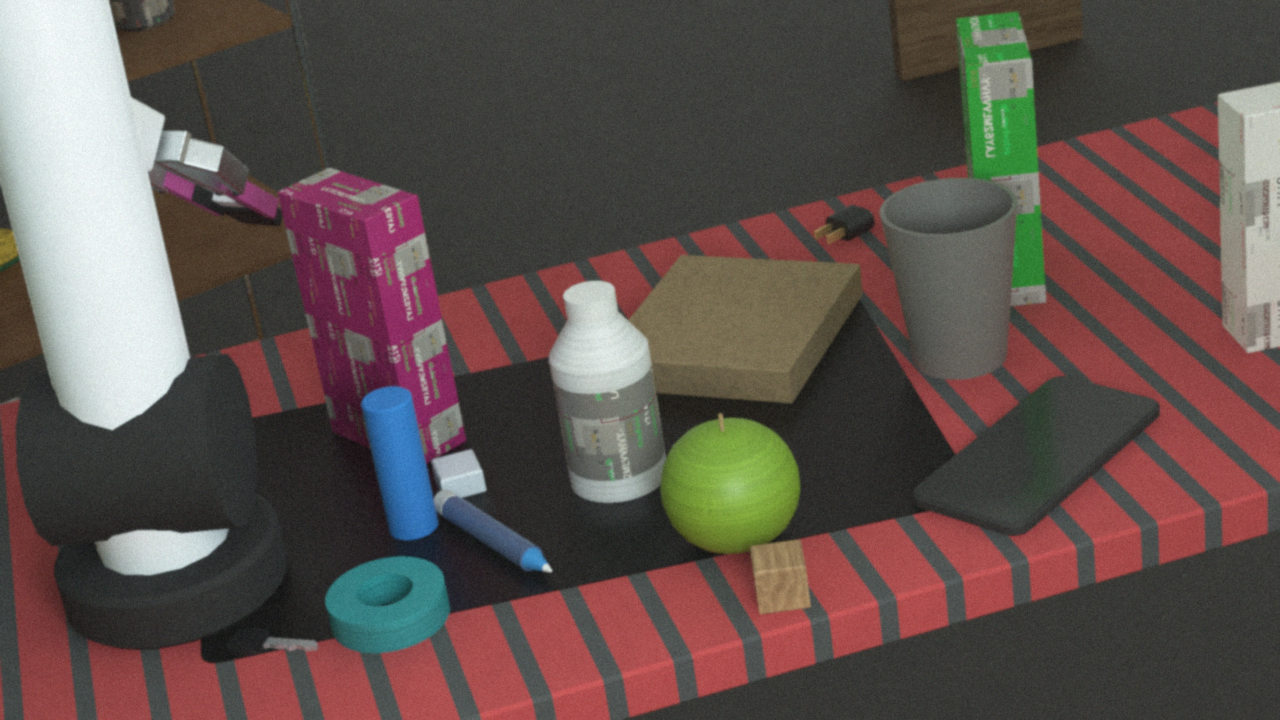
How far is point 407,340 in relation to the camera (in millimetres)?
1396

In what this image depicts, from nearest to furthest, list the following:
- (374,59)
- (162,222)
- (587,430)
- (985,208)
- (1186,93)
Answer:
(587,430) → (985,208) → (162,222) → (1186,93) → (374,59)

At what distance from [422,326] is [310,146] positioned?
2.651 meters

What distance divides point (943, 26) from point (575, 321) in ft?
8.660

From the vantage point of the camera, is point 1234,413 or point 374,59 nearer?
point 1234,413

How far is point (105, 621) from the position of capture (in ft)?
4.211

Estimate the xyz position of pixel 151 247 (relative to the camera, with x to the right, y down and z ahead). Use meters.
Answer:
(-0.265, -0.061, 1.240)

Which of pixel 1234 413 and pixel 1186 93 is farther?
pixel 1186 93

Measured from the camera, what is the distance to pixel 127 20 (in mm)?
2334

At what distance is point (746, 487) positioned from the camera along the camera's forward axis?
1.253 m

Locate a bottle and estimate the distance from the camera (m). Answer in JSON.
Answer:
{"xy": [606, 399], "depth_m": 1.330}

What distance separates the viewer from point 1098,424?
1.349 metres

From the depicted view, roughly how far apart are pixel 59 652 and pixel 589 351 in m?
0.347

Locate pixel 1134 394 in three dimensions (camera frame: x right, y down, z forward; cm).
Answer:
(29.7, 2.1, 137.4)

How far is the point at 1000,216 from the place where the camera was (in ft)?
4.706

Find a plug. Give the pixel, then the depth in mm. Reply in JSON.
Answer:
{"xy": [846, 224], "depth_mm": 1628}

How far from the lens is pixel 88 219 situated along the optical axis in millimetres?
1209

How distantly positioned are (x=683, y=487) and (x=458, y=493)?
184 mm

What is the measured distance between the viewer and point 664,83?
4026 millimetres
